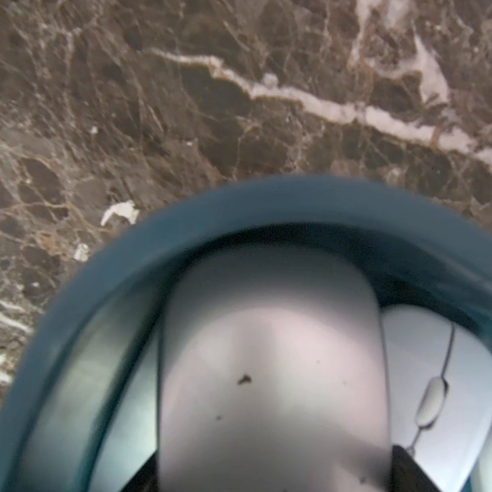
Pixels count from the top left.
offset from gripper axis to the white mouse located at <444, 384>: 5 cm right / 2 cm up
